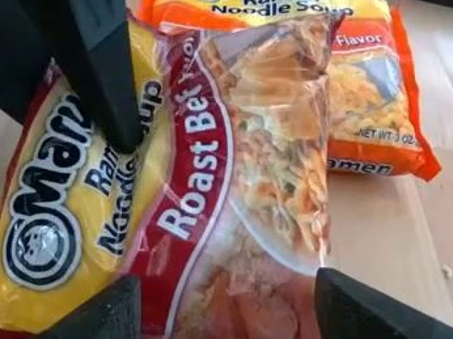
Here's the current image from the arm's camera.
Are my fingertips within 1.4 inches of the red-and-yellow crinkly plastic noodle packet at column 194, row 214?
yes
